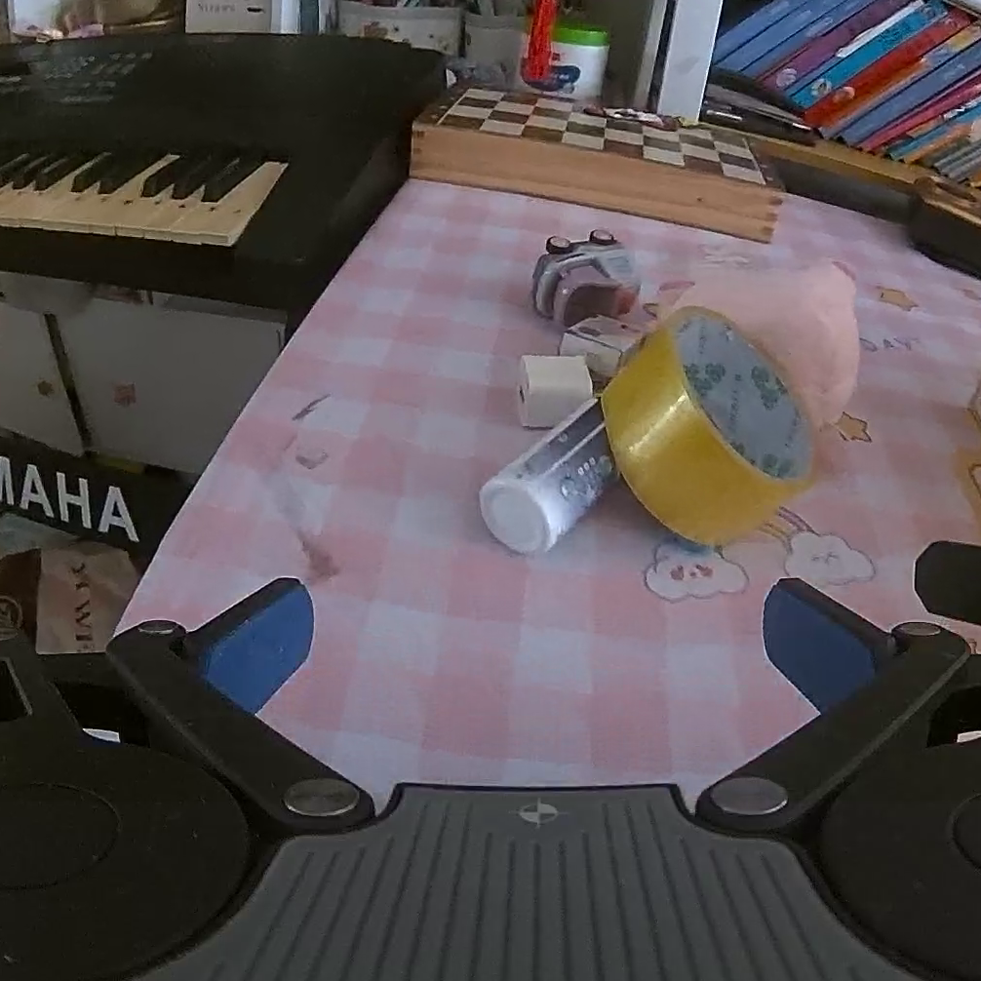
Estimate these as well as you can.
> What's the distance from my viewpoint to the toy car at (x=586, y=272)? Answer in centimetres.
It's roughly 37.8 cm from the lens.
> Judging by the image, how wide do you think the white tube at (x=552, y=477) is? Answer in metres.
About 0.032 m across.
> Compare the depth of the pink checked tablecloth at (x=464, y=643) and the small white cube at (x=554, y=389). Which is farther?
The small white cube.
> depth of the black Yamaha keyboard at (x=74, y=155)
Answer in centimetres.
48.1 cm.
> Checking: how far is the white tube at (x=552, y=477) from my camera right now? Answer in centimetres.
The camera is 26.0 cm from the white tube at (x=552, y=477).
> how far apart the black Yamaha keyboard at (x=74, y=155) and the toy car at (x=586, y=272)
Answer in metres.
approx 0.436 m
